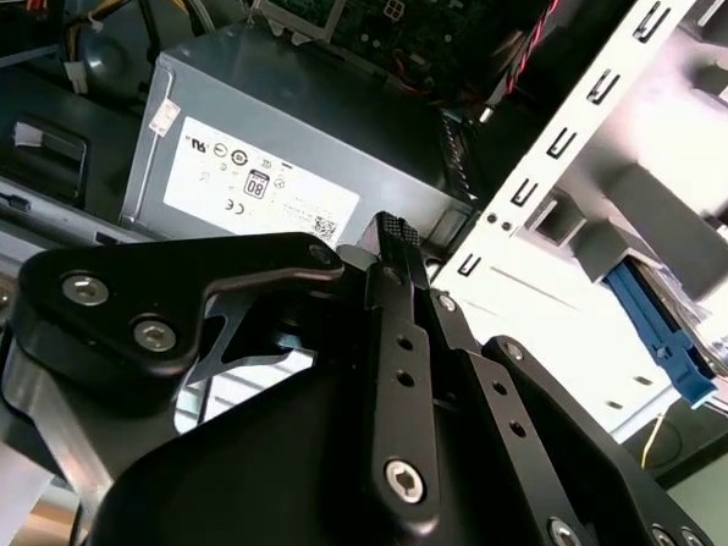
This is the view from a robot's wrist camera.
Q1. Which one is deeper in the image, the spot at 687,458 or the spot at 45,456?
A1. The farther one is the spot at 687,458.

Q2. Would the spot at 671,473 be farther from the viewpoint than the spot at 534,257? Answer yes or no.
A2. yes

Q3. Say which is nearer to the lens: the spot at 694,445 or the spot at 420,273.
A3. It's the spot at 420,273.

